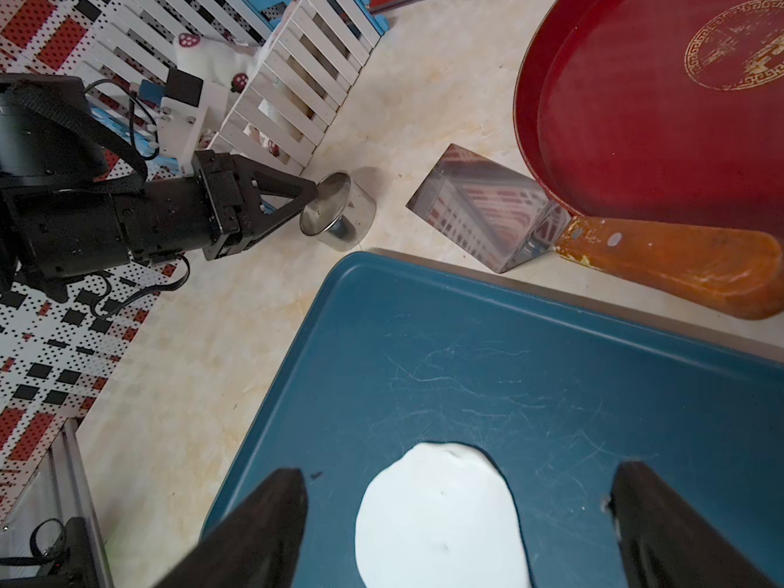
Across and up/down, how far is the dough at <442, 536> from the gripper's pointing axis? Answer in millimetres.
6 millimetres left / 133 millimetres down.
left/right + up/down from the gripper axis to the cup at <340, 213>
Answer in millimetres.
107 millimetres left / 32 millimetres down.
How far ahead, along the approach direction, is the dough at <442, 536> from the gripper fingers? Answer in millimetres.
73 millimetres forward.
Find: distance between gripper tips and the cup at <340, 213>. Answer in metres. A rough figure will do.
Roughly 0.31 metres.
